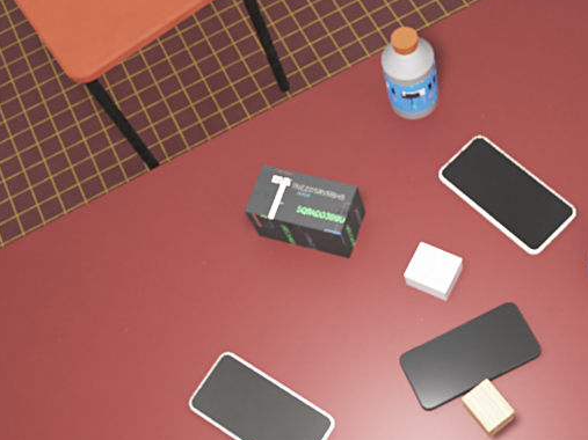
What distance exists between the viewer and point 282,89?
227.6 centimetres

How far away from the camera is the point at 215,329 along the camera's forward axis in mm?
1061

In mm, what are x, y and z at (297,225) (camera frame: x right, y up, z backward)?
(4, -6, -1016)

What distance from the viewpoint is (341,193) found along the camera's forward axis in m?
1.02

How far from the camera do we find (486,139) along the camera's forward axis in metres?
1.08

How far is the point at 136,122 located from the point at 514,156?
4.740ft

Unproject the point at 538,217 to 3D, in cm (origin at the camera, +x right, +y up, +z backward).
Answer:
(28.2, 0.3, -102.4)

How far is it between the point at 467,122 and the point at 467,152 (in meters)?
0.05

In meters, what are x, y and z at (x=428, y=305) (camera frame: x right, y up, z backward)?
(0.153, -0.097, -1.017)

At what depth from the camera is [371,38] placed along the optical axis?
2.30m

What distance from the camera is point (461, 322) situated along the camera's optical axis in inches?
39.39

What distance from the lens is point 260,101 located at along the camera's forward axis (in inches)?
90.12

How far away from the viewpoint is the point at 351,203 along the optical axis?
1.01 m

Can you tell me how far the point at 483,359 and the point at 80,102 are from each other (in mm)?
1688

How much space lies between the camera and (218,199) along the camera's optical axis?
1132mm
